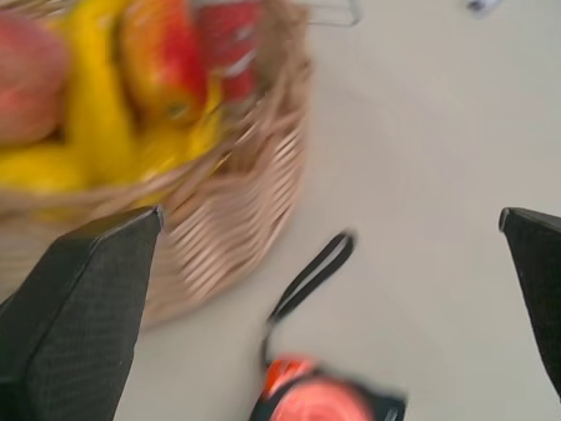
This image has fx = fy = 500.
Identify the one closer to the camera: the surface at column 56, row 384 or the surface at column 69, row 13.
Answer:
I'd say the surface at column 56, row 384.
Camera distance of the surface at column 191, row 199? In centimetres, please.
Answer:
20.6cm.
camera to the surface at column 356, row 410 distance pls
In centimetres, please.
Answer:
It's about 22.0cm away.
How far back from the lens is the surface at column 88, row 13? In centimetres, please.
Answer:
Somewhere near 26.0cm.
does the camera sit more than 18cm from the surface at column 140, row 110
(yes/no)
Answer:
Yes
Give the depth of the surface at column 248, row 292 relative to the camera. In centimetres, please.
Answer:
I'd estimate 27.9cm.
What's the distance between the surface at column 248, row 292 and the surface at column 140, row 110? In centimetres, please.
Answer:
It's about 11.4cm.
